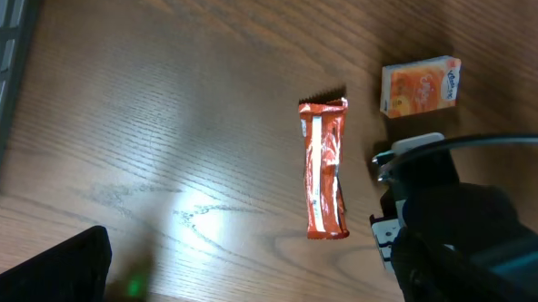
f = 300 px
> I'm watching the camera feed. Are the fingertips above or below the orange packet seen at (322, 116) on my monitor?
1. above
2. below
2
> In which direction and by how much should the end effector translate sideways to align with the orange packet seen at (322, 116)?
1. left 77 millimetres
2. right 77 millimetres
2
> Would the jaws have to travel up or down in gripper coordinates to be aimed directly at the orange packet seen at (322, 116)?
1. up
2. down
2
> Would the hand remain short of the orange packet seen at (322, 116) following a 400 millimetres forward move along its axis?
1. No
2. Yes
1
